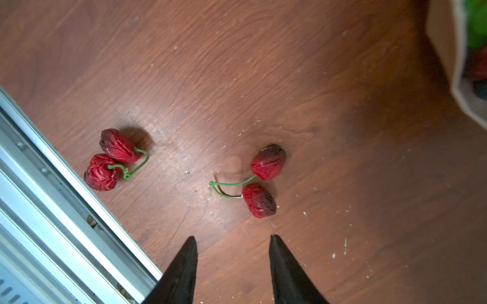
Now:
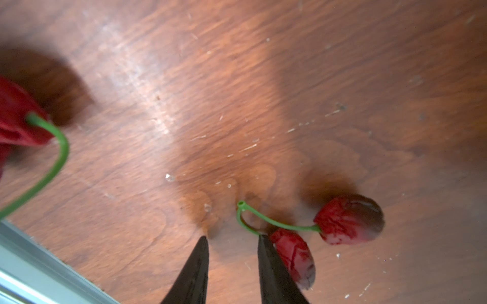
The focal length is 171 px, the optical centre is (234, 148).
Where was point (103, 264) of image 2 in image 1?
[157, 241]
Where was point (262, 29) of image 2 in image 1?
[214, 98]
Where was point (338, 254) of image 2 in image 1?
[304, 212]
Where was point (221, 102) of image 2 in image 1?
[204, 129]
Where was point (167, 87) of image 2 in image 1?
[181, 129]
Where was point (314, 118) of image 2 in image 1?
[249, 126]
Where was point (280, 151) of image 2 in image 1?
[238, 146]
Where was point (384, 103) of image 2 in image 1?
[280, 111]
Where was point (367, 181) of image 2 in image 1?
[295, 153]
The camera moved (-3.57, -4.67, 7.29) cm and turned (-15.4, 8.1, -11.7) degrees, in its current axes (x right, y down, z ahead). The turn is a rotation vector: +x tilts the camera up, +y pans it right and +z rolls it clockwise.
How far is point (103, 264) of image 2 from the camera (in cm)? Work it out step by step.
Match in image 1: (157, 241)
Lens distortion: small, but non-square pixels can throw off triangulation
Depth ≈ 10.7 cm
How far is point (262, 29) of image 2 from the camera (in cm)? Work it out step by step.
Match in image 1: (214, 98)
Lens distortion: small, but non-square pixels can throw off triangulation
Depth ≈ 6.1 cm
